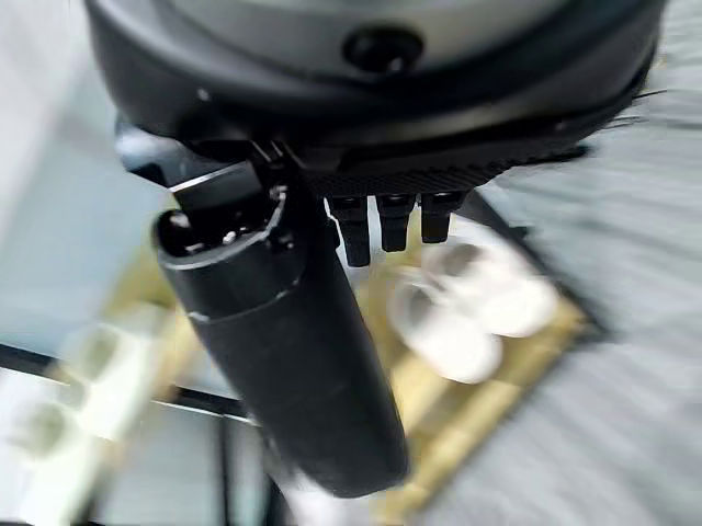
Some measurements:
Does the point at column 358, row 214 fall at a range of less than 6.8 centimeters from the camera?
1) No 2) Yes
=> 1
Of the point at column 252, row 190 and the point at column 450, row 370, which lies nearer to the camera?
1) the point at column 450, row 370 2) the point at column 252, row 190
=> 2
How far back from the lens is the point at column 244, row 368?
1) 6 centimeters 2) 18 centimeters 3) 4 centimeters 4) 11 centimeters
=> 1
From this vantage point, how far off is the point at column 376, row 388?
1) 8 centimeters 2) 27 centimeters 3) 12 centimeters 4) 18 centimeters
=> 1
Tell me how far into the scene the point at column 362, row 429 sits, measured from the camera.
1) 5 centimeters 2) 8 centimeters 3) 13 centimeters
=> 2
Say the depth of the point at column 324, row 301.
1) 4 centimeters 2) 2 centimeters 3) 11 centimeters 4) 6 centimeters
=> 4
